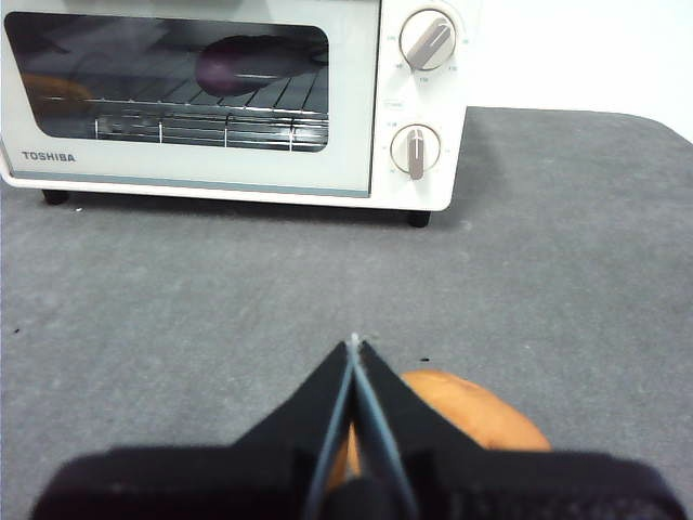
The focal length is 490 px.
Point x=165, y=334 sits 30.2 centimetres from the camera.
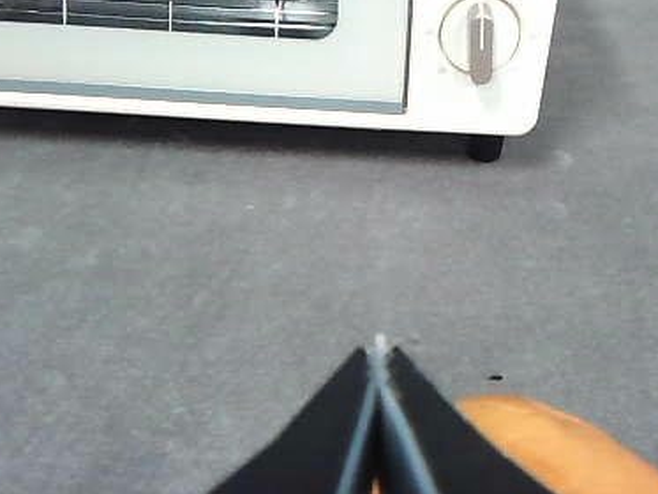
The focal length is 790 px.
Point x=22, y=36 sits 38.6 centimetres from the camera.
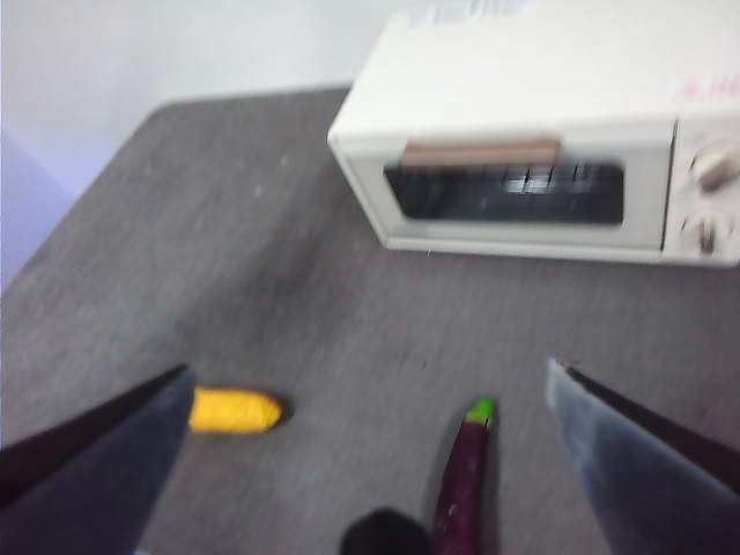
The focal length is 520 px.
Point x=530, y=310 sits 54.4 centimetres from the camera.
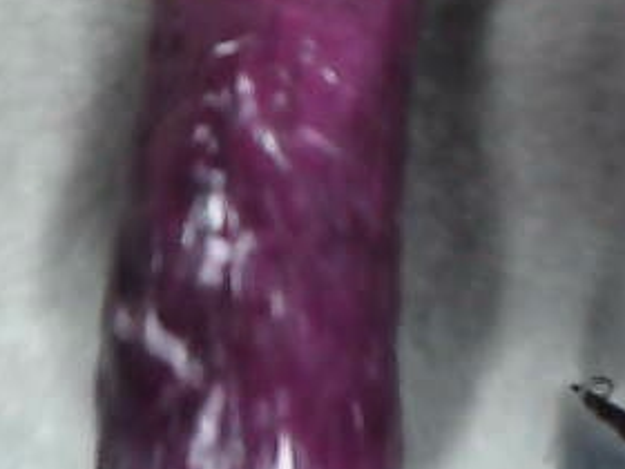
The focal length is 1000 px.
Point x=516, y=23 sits 14.3 centimetres from the camera.
